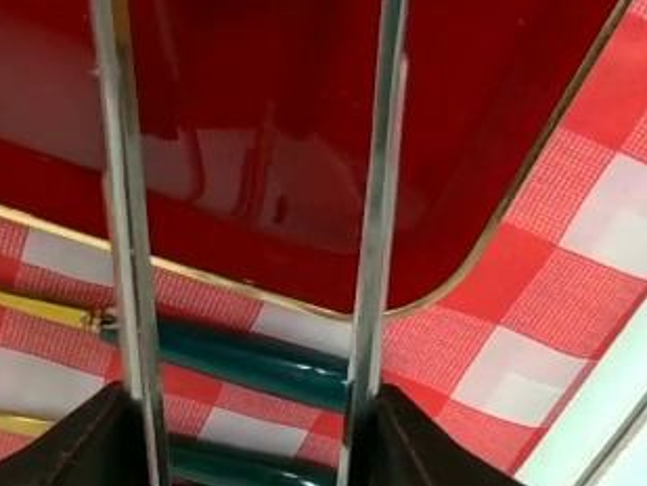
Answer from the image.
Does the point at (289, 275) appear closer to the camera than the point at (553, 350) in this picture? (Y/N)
Y.
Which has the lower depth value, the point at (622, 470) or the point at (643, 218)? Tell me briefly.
The point at (643, 218) is in front.
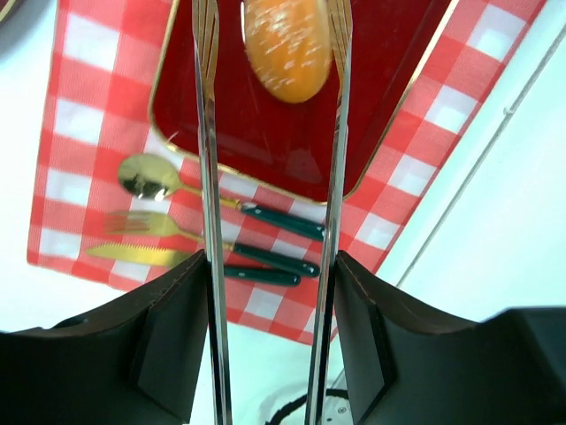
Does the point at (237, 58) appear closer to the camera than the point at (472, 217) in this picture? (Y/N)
Y.
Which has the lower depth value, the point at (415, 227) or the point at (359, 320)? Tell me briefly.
The point at (359, 320) is in front.
